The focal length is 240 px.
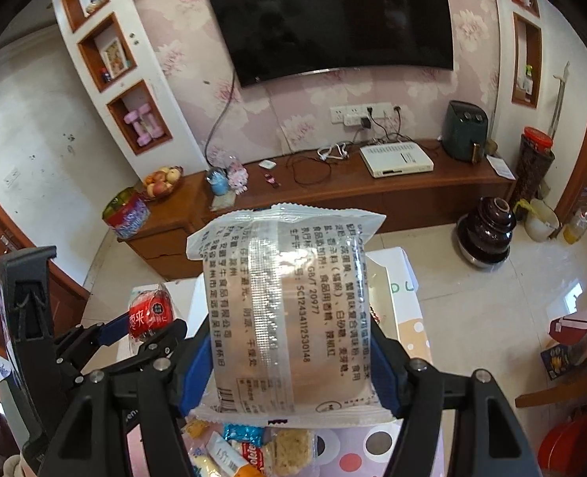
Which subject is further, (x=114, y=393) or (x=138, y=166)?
(x=138, y=166)

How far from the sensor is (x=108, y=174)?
6.252ft

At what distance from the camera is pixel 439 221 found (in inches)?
46.73

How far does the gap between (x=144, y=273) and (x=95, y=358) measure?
773 millimetres

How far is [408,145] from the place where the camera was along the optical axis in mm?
1094

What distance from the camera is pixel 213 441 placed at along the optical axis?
0.866 feet

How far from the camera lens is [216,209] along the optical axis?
1149 mm

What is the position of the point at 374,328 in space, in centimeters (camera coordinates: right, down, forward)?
(3.5, 3.8, 9.5)

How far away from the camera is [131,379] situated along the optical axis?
0.208 ft

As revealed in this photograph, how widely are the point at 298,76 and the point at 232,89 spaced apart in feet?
1.07

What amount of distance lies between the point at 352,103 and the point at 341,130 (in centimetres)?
17.2

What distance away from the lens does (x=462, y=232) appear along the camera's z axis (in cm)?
104.5

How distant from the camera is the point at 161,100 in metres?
0.91

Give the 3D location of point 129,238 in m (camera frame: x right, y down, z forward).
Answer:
(-0.833, -0.010, 1.022)

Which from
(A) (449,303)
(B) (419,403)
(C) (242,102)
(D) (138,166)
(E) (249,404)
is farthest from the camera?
(D) (138,166)

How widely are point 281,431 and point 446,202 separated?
1.24m

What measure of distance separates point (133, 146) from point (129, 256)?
40.24 inches

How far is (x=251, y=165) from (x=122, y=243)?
149.3cm

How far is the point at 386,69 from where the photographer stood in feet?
3.00

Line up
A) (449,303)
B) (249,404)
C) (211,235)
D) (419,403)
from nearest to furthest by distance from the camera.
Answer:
(419,403)
(249,404)
(211,235)
(449,303)

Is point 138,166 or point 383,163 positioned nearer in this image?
point 383,163

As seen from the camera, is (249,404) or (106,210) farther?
(106,210)

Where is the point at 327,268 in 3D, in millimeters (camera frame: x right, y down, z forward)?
(14, 12, 96)
